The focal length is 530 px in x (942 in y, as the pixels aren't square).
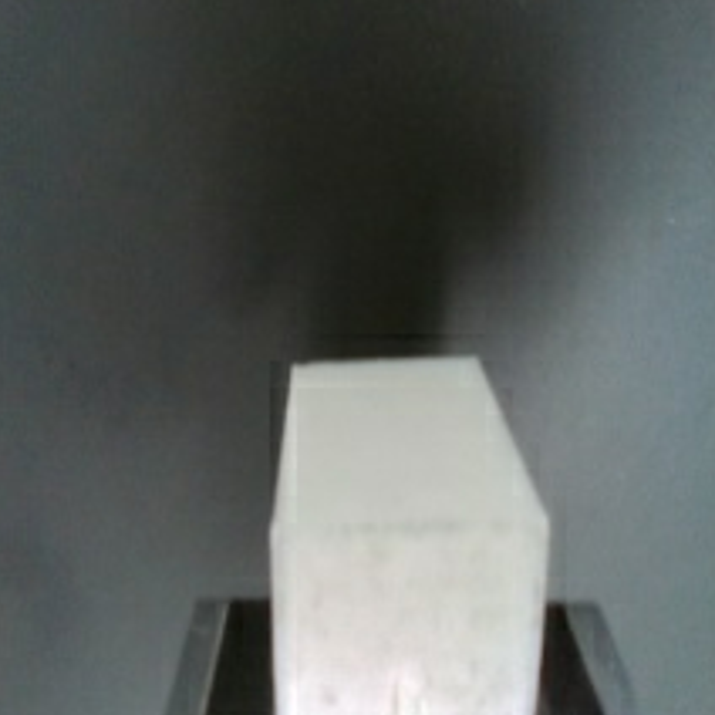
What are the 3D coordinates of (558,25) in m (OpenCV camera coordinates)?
(0.039, -0.036, 0.103)

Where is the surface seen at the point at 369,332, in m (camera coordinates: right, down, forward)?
(0.003, -0.003, 0.114)

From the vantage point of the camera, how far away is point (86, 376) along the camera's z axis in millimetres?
108

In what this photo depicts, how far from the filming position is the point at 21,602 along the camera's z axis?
11.6 cm

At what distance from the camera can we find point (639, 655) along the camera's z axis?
13.4 cm

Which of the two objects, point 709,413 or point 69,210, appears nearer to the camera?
point 69,210

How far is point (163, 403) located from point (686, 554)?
0.12 metres

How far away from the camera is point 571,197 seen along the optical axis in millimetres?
111

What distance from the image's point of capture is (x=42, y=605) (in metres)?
0.12

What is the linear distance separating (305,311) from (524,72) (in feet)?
0.17

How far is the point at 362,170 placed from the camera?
107mm

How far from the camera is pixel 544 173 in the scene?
0.360 feet

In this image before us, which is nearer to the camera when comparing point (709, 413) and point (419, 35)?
point (419, 35)

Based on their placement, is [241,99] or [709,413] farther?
[709,413]

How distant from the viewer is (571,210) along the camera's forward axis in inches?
4.39

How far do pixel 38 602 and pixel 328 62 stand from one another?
0.296ft

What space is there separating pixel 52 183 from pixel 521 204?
92 mm
